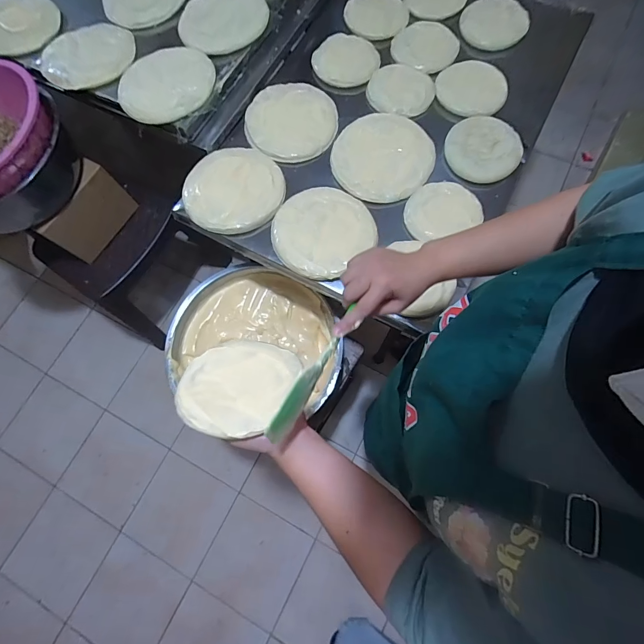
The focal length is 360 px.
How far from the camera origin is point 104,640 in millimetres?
1138

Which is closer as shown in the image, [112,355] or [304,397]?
[304,397]

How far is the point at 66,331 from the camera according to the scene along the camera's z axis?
4.703ft

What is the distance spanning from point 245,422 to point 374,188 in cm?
54.6

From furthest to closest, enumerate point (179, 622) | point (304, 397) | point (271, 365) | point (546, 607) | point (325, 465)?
point (179, 622), point (271, 365), point (325, 465), point (304, 397), point (546, 607)

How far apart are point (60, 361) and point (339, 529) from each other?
147.4cm

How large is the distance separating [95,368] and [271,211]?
1.12 m

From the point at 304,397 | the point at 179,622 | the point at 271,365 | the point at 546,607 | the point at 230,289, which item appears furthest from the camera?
the point at 179,622

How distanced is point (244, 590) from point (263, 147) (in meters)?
1.32

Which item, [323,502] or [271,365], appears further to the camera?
[271,365]

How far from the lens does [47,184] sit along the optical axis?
0.88 metres

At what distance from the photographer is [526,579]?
0.20 meters

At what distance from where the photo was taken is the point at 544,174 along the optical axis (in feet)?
5.20

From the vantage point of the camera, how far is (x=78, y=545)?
1217 millimetres

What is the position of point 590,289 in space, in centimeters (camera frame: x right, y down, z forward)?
(18.7, -2.3, 25.0)

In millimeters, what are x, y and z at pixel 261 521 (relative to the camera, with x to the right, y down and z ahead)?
(-209, 690, 1236)

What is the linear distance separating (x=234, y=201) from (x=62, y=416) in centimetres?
116.9

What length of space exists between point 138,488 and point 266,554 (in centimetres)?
49.9

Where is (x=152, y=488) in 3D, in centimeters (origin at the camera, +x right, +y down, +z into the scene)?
(-59.1, 58.1, 125.2)

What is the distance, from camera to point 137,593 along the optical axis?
1168 mm

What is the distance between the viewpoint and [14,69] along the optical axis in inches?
30.28

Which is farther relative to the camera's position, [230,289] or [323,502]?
[230,289]

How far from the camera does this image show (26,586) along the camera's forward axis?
1188 millimetres
